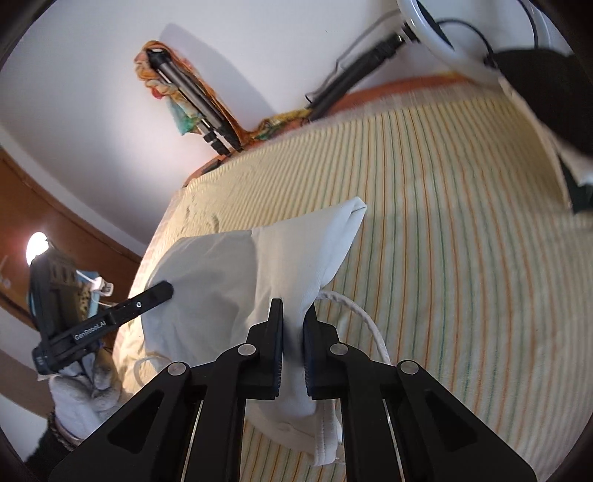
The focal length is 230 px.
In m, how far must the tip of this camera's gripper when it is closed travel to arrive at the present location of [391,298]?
0.067

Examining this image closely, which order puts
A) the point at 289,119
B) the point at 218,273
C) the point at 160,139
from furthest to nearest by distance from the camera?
the point at 160,139 > the point at 289,119 > the point at 218,273

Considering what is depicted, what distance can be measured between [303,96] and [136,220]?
1263 millimetres

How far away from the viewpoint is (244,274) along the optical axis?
0.571ft

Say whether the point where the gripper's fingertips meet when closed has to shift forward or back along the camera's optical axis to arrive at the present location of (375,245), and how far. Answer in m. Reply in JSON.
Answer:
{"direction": "forward", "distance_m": 0.039}

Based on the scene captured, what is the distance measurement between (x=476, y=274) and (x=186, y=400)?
169 mm

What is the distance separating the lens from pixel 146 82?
0.288 m

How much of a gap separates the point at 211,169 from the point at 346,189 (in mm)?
393

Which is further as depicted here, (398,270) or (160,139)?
(160,139)

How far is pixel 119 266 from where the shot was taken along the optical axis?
136.1 centimetres

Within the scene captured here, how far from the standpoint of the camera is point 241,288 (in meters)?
0.171

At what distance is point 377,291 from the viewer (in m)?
0.149

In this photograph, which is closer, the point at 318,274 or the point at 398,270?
the point at 318,274

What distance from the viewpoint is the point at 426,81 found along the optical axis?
243mm

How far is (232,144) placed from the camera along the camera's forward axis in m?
0.447

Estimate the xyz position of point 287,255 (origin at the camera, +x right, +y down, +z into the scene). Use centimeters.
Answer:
(-0.3, 0.6, 14.1)

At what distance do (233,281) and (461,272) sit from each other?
0.559 ft

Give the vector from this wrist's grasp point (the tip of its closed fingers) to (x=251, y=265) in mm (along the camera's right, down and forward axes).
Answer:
(-33, -20, 45)

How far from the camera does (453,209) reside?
14.2 centimetres

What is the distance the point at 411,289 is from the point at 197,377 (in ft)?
0.443

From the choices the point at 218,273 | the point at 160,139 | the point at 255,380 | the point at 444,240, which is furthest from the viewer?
the point at 160,139

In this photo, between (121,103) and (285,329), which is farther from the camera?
(121,103)

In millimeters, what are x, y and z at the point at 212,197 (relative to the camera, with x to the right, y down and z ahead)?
(-149, -89, 401)

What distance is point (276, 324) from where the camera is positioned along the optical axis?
3.69 inches

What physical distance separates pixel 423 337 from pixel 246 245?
15.0 cm

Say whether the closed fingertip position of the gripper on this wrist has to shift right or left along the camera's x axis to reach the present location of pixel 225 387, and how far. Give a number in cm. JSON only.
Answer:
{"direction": "left", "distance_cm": 2.2}

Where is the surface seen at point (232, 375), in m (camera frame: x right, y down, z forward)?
(-0.019, 0.042, 0.063)
